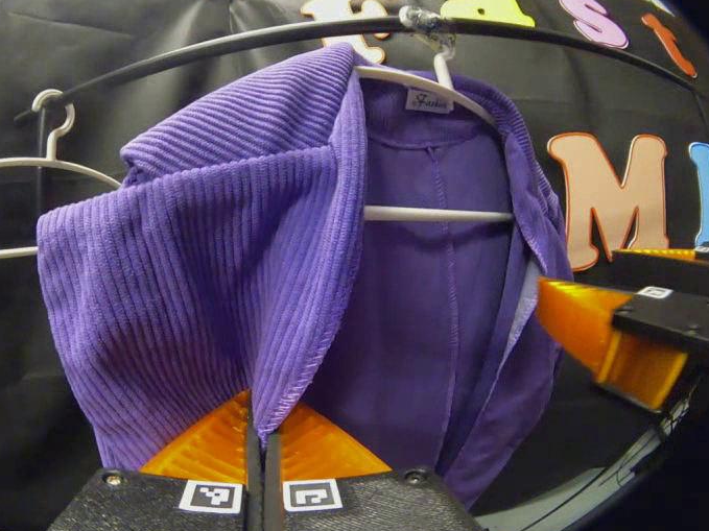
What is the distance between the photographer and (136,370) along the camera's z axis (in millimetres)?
96

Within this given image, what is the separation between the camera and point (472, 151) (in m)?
0.225

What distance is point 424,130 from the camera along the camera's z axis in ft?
0.677

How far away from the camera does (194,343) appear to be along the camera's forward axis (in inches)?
4.29

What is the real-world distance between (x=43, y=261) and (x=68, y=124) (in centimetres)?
27.9

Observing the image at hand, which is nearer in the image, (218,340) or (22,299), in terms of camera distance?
(218,340)

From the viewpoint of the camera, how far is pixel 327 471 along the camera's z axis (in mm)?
82

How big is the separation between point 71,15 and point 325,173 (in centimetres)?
74.8

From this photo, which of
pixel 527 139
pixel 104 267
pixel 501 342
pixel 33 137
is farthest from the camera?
pixel 33 137

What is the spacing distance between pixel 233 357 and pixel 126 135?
0.598 meters

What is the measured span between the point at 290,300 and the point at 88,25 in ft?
2.520

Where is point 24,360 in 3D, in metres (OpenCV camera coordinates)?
(-0.509, 0.201, 0.320)

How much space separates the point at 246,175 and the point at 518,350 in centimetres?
24.2

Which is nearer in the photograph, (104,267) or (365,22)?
(104,267)

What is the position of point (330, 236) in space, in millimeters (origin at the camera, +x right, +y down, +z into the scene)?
(-8, -11, 113)

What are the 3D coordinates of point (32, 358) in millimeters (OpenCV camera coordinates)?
(-501, 197, 335)

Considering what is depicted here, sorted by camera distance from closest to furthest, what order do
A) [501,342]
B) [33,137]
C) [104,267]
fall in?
1. [104,267]
2. [501,342]
3. [33,137]

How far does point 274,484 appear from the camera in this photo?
71mm

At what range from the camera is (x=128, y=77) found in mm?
192

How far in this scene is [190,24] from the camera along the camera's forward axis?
1.947 ft

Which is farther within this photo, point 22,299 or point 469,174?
point 22,299

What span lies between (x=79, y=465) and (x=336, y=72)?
802 mm

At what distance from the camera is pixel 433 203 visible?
21.8cm
